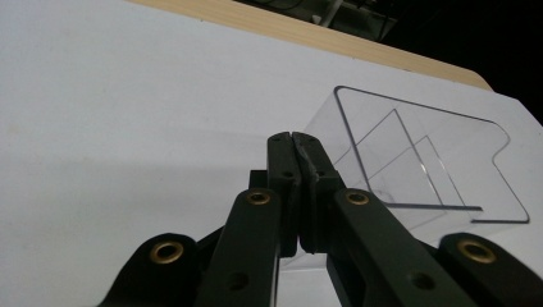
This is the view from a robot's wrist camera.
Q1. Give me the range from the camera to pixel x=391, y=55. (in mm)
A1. ~469 mm.

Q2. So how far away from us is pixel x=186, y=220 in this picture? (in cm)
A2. ~17.1 cm.

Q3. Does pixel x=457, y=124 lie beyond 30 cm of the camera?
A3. No.

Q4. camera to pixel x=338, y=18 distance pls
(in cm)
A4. ~199.5 cm.

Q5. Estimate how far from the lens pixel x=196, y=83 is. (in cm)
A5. ~23.8 cm.

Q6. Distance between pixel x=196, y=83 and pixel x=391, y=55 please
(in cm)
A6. ~36.8 cm.

